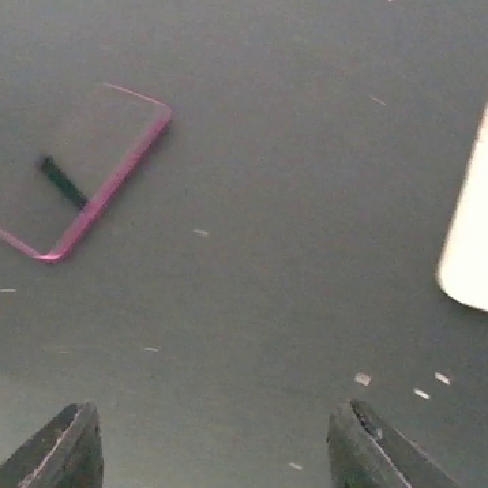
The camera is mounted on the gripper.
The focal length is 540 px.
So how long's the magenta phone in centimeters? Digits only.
15.4
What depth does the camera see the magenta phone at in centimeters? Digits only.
39.3
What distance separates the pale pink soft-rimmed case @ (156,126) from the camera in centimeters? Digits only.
40.7
